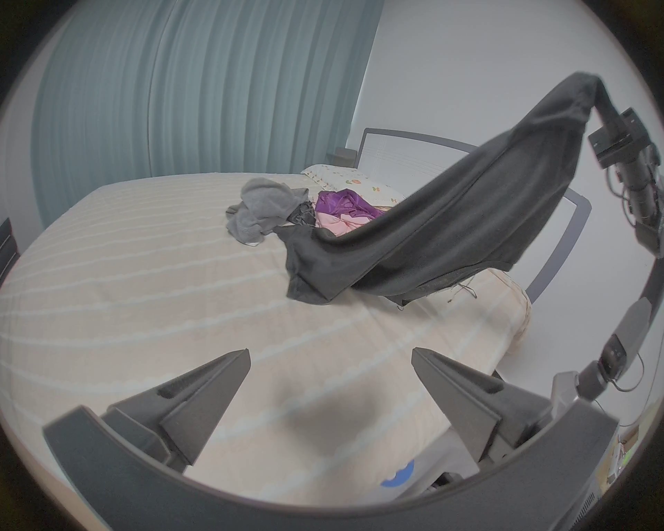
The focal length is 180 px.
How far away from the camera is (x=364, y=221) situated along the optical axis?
512mm

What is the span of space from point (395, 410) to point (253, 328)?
0.226m

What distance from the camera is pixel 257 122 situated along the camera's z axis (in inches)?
43.73

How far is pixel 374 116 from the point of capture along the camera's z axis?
1.128 metres

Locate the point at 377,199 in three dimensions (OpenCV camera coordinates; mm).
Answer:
(237, -333, 864)

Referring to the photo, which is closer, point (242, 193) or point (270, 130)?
point (242, 193)

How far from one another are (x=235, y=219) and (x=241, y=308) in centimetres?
25.4

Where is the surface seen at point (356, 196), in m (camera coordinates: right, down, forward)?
(0.074, -0.204, 0.508)

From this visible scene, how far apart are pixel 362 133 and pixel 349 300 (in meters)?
1.526

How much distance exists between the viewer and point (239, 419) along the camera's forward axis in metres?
0.144

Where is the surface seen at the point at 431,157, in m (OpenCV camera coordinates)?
(0.540, -0.582, 0.797)

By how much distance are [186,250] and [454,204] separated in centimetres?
49.1

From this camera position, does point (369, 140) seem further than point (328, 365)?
Yes

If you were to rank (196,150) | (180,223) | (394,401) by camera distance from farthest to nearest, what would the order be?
1. (196,150)
2. (180,223)
3. (394,401)

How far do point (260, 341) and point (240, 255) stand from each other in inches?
8.37

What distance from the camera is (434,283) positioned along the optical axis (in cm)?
21.6

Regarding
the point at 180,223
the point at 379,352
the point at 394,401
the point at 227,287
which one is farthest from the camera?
the point at 180,223

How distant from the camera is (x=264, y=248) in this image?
409 millimetres

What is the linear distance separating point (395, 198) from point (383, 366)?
90.1 cm

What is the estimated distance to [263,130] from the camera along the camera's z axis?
1169 millimetres

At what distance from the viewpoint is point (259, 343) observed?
0.227 m

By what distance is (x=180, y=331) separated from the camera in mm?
202
